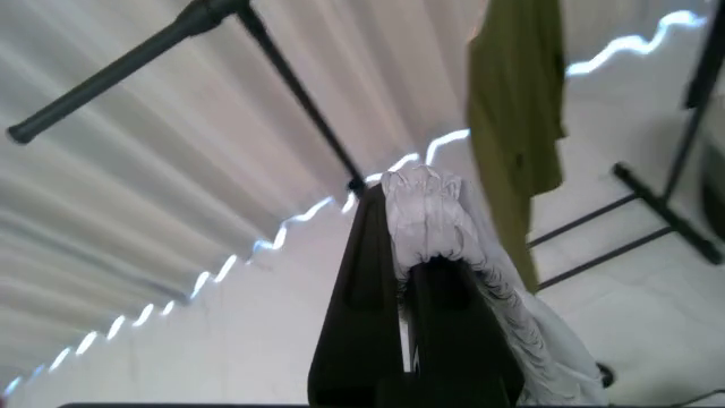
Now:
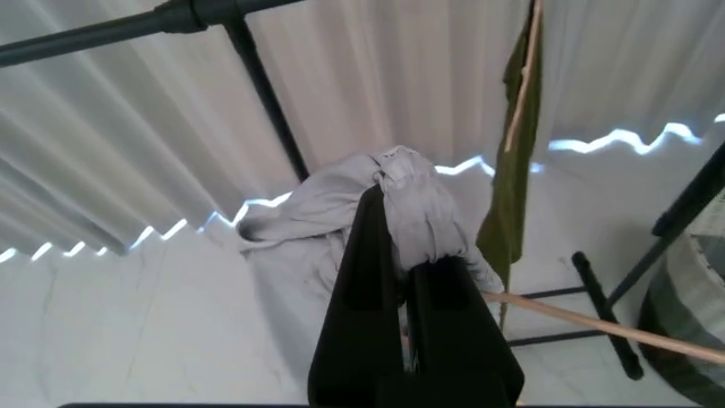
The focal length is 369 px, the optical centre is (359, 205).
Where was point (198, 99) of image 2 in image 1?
[215, 135]
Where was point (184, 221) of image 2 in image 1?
[233, 257]
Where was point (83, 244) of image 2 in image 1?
[151, 305]
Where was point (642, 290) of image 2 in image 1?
[694, 174]
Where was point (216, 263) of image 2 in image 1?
[273, 286]
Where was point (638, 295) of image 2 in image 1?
[691, 180]
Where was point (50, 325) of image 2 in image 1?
[143, 387]
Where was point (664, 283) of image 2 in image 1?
[712, 156]
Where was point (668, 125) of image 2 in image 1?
[665, 18]
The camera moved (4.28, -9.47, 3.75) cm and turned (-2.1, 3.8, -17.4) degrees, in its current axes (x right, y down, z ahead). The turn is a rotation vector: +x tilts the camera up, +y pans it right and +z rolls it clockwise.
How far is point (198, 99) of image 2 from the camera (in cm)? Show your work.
Match in image 1: (215, 135)
Lens distortion: small
Corrected for the turn = (215, 135) rotated by (2.1, -3.8, 17.4) degrees = (216, 74)
Parallax in y = 74 - 99 = -25 px
Pixels from centre = 74 - 205 = -131 px
Depth = (focal length · move down - pixels from centre · move ahead) / parallax = (369 · (-9.47) - (-131) · 3.75) / (-25) = (-3494.43 - (-491.25)) / (-25) = -3003.18 / (-25) = 120.1 cm
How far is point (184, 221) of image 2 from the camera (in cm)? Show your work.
Match in image 1: (233, 257)
Lens distortion: small
Corrected for the turn = (233, 257) rotated by (2.1, -3.8, 17.4) degrees = (198, 200)
Parallax in y = 200 - 221 = -21 px
Pixels from centre = 200 - 205 = -5 px
Depth = (focal length · move down - pixels from centre · move ahead) / parallax = (369 · (-9.47) - (-5) · 3.75) / (-21) = (-3494.43 - (-18.75)) / (-21) = -3475.68 / (-21) = 165.5 cm
